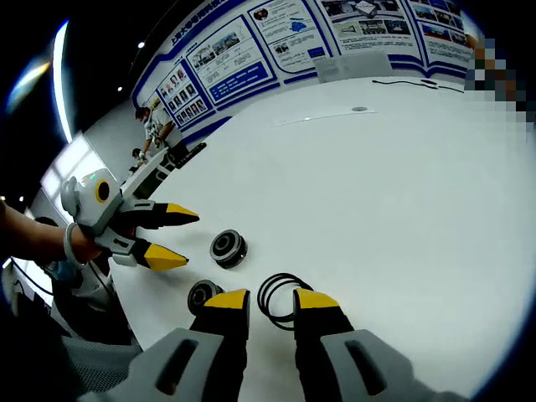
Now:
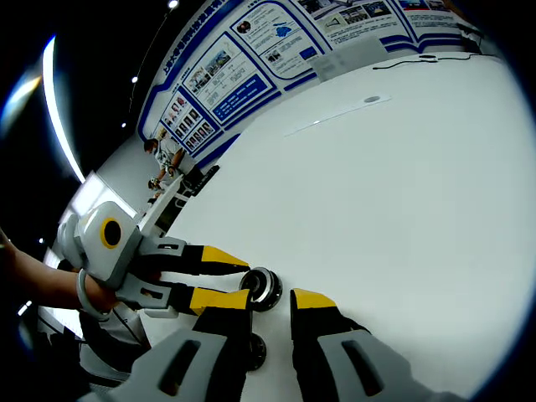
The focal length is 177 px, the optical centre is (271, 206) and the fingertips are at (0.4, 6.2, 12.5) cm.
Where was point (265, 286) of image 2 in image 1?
[232, 246]
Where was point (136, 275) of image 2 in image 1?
[113, 229]
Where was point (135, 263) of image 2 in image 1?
[114, 219]
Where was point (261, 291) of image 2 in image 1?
[228, 249]
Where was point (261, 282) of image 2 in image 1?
[229, 242]
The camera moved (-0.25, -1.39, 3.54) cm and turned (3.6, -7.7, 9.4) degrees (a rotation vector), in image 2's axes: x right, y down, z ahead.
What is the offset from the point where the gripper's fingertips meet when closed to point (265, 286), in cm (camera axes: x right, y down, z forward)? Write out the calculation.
In image 1: (232, 246)
Lens distortion: too large to triangulate
Estimated depth: about 14.6 cm
Right of the camera: about -0.5 cm
Down from the camera: about 7.0 cm
Offset = (right, down, depth) - fingertips = (-0.5, 7.0, 14.6) - (0.4, 6.2, 12.5) = (-0.9, 0.8, 2.1) cm
Is that point where the fingertips would close? no
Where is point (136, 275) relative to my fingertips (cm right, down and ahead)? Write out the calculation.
In image 1: (113, 229)
Lens distortion: too large to triangulate
Estimated depth: about 13.7 cm
Right of the camera: about -14.2 cm
Down from the camera: about 7.2 cm
Offset = (right, down, depth) - fingertips = (-14.2, 7.2, 13.7) - (0.4, 6.2, 12.5) = (-14.6, 1.0, 1.2) cm
Is that point where the fingertips would close? no
